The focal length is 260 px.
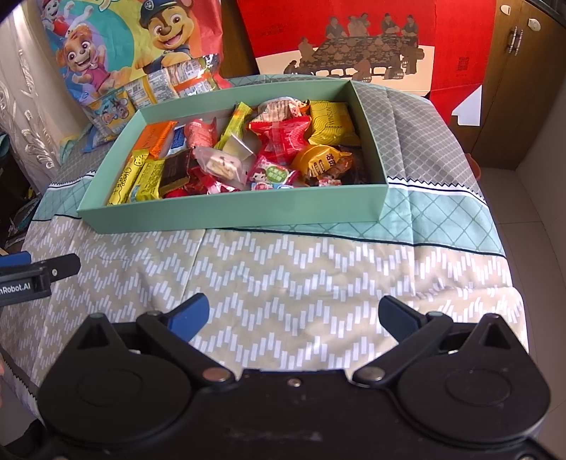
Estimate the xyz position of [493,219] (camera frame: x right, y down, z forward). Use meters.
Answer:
(0.810, -0.061, 0.841)

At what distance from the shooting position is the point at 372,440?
36 millimetres

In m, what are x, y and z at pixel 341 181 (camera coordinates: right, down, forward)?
(0.056, -0.062, 0.300)

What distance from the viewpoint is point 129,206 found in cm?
25.5

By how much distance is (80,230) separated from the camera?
1.029 ft

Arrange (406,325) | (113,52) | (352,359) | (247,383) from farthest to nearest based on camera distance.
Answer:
(113,52) → (352,359) → (406,325) → (247,383)

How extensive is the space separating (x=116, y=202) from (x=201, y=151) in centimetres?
14.8

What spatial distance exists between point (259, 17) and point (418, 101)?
0.332m

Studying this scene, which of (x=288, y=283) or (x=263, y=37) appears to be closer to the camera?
(x=288, y=283)

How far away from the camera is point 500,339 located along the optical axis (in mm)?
61

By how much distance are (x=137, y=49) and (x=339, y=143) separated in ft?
1.337

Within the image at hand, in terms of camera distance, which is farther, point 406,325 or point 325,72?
point 325,72

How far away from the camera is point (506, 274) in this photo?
24.0 centimetres

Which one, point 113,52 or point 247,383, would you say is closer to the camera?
point 247,383

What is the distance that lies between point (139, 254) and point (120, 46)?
0.396m

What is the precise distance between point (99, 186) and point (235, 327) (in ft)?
0.945

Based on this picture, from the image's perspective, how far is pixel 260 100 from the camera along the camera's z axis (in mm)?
395

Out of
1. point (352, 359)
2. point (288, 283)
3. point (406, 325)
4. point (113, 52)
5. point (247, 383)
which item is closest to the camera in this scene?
point (247, 383)

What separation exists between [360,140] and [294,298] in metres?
0.227

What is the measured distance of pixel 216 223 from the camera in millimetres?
287

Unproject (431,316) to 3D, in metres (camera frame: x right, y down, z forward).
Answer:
(0.050, 0.030, 0.083)

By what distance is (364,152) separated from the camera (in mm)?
319

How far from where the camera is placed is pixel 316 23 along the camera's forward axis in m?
0.356
